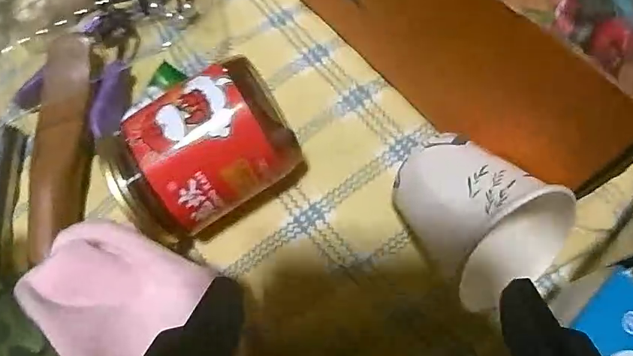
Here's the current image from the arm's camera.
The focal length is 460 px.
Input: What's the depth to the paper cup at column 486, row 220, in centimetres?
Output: It's 12.7 centimetres away.
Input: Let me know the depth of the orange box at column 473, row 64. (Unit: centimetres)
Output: 13.2 centimetres or so.
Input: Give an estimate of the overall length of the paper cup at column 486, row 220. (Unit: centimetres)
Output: around 6.0 centimetres
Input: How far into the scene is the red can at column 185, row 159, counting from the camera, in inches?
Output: Close to 5.5 inches.
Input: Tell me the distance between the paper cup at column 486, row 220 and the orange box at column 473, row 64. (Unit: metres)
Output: Looks like 0.046 metres.
